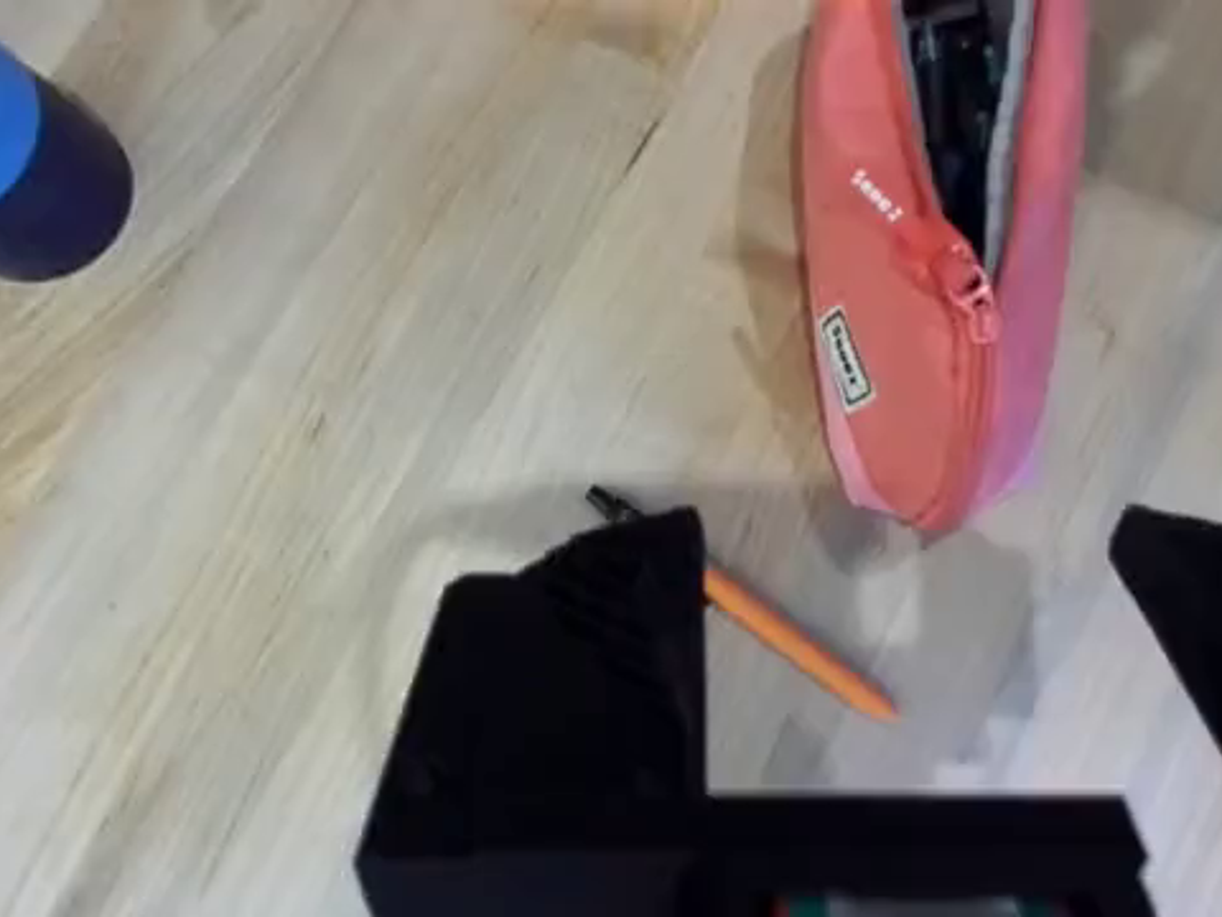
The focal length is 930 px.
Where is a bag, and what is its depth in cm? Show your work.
Position in the image: (943, 113)
Opposite edges: (806, 259), (1066, 266)
Apparent size = √((1066 − 806)² + (266 − 259)²) = 260 px
Actual size ≈ 9.1 cm
Depth = focal length × actual size / apparent size = 930 × 9.1 / 260 = 32.5 cm
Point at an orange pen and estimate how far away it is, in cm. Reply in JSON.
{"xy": [739, 602], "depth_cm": 35.8}
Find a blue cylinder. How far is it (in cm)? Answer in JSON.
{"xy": [8, 161], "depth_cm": 31.8}
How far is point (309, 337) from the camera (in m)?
0.375
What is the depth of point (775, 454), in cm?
37.5
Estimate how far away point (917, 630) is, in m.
0.368
